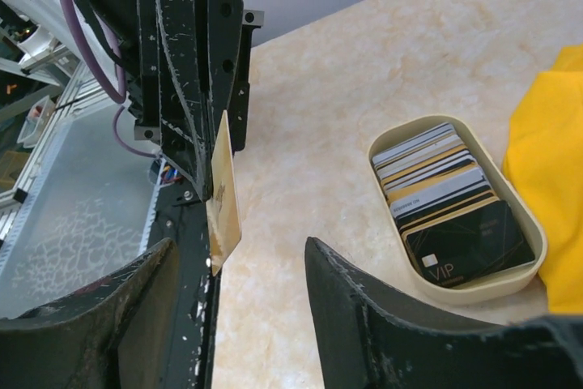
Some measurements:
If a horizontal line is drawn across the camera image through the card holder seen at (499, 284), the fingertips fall above it.
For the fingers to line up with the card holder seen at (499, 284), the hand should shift 190 millimetres right.
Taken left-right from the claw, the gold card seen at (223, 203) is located 8 millimetres left.
